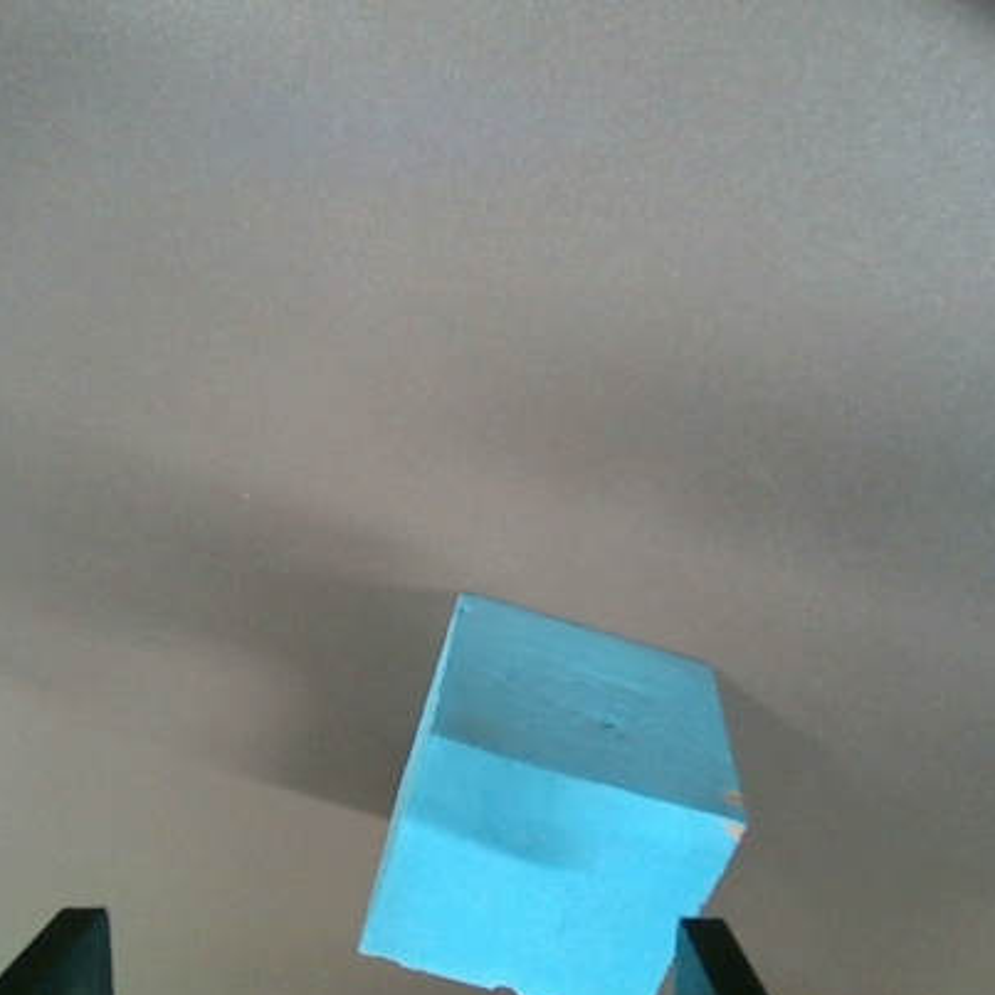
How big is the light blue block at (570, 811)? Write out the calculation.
True span ≈ 8.0 cm
Opposite edges: (516, 992), (622, 640)
Span in the image = √((622 - 516)² + (992 - 640)²) = 368 px
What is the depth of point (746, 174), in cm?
17.8
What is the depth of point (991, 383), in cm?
19.0
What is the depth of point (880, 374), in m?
0.191
